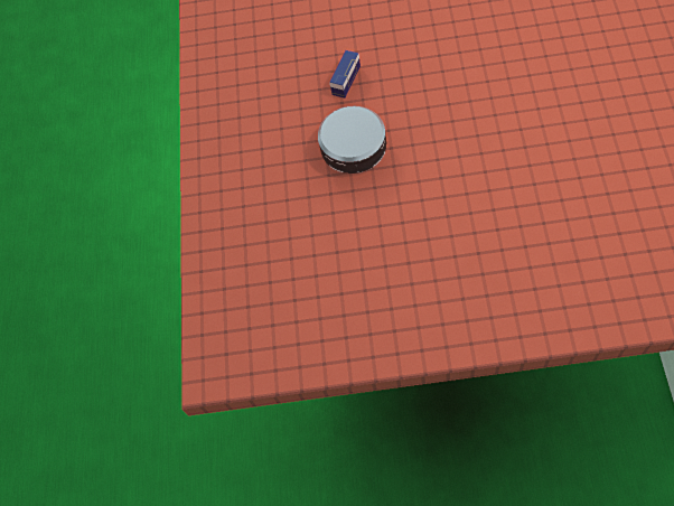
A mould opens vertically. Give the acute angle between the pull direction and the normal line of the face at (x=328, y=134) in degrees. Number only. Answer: 0
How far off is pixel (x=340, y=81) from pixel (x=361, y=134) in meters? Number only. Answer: 0.097
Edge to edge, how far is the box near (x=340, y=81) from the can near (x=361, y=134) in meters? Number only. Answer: 0.038
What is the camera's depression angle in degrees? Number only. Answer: 62
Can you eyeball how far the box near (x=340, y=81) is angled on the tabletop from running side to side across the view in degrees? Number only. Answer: 68
